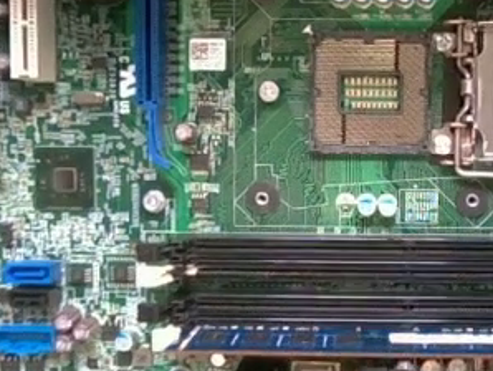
After a horizontal flip (left swapped with right), which half of the image would the square CPU socket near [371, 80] be in, left or right?
Answer: left
If the camera were level and pointing due south, would the square CPU socket be toward the west or east?
Answer: west
